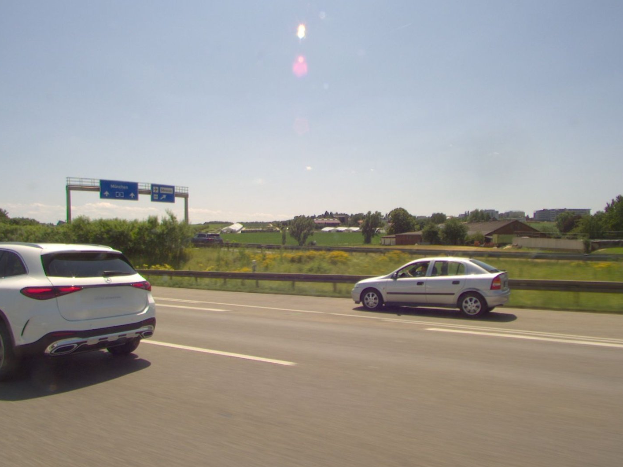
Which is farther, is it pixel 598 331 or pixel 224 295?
pixel 224 295

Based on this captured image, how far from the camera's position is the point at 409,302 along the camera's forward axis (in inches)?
439

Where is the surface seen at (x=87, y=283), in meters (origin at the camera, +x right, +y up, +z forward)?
(-2.33, -0.50, 4.41)

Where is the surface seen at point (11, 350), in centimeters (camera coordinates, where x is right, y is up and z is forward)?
(-347, -129, 485)

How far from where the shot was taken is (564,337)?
820 cm

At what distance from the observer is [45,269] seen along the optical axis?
4.90 m

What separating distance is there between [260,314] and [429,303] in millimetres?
4286

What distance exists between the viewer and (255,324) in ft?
31.3

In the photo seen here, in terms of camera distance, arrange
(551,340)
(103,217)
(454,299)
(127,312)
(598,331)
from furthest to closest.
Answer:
1. (103,217)
2. (454,299)
3. (598,331)
4. (551,340)
5. (127,312)

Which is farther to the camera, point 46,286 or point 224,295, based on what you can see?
point 224,295

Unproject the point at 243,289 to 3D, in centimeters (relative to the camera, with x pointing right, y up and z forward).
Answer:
(-294, -232, 1842)

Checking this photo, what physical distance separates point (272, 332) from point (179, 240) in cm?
2850

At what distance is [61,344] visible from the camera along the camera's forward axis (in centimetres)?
430

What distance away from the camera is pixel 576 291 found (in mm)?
12273

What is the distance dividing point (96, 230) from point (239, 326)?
29723mm

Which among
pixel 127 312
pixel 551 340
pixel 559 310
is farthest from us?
pixel 559 310

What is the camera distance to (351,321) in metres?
10.1

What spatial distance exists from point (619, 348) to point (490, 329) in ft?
7.40

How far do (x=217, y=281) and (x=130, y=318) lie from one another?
52.9ft

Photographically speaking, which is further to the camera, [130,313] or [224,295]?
[224,295]

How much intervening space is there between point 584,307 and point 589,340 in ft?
17.5

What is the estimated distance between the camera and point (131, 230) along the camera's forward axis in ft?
117

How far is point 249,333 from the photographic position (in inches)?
328
